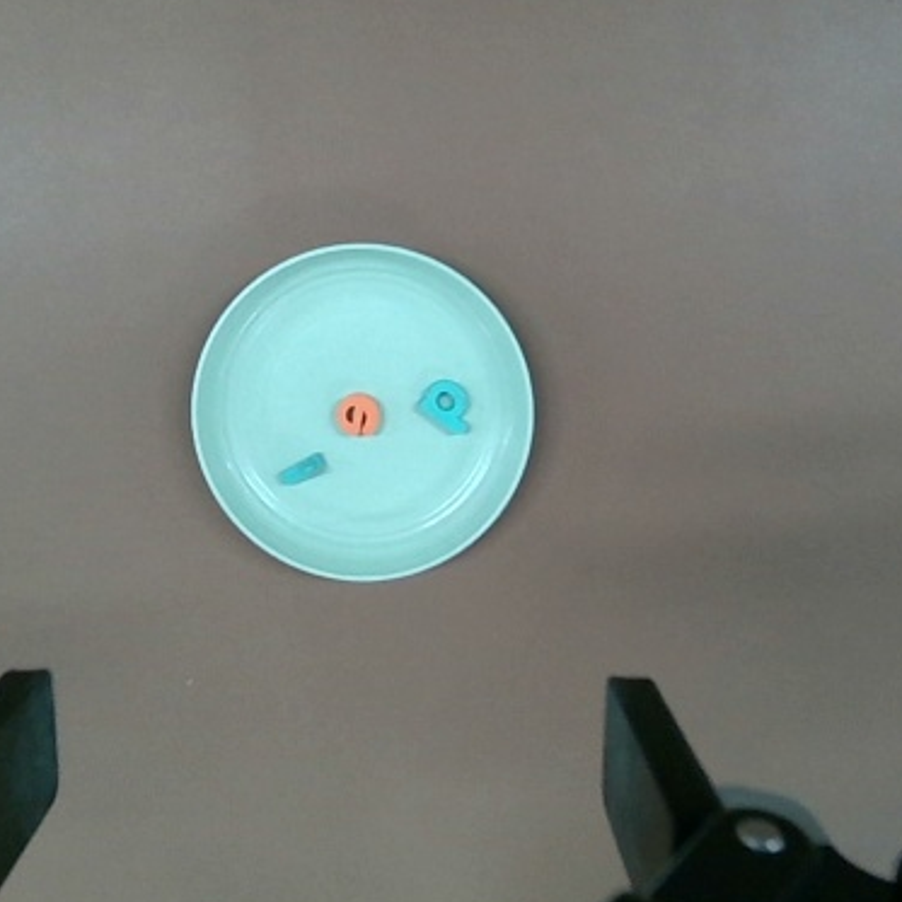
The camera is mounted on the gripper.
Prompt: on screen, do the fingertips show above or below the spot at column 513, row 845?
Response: above

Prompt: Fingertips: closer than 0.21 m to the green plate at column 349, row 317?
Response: nope

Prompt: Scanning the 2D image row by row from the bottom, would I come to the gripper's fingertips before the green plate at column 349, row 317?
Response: yep

